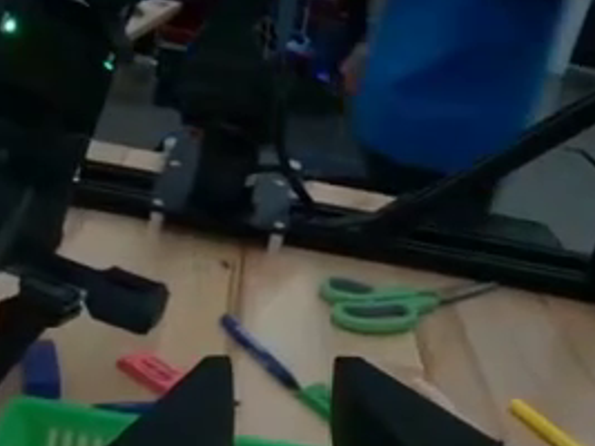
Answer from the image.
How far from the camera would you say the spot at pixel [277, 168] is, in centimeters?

67.3

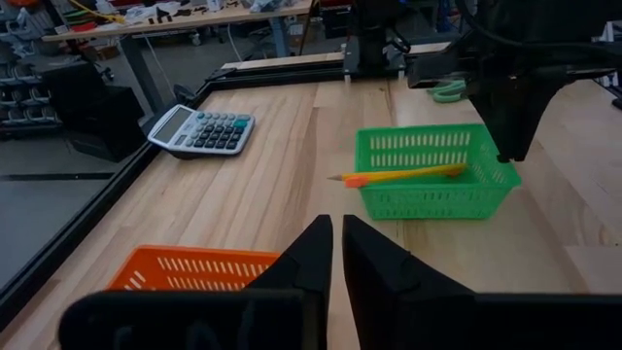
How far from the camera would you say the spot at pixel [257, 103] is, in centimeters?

63.0

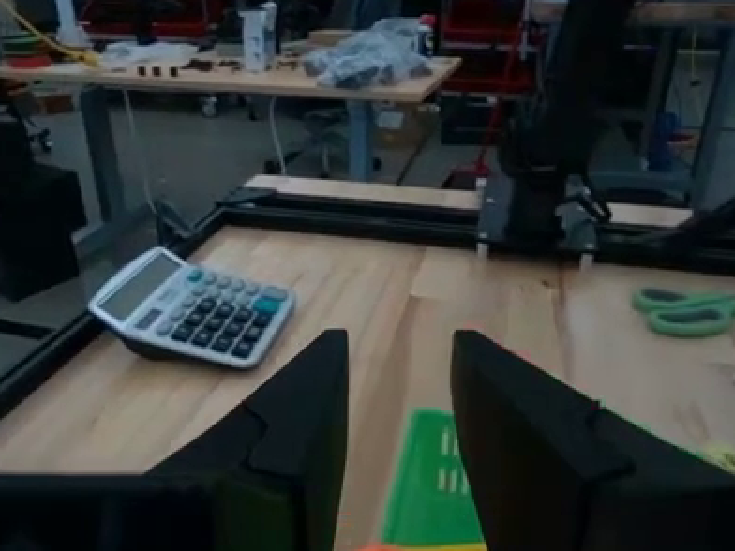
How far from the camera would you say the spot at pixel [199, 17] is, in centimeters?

365.7

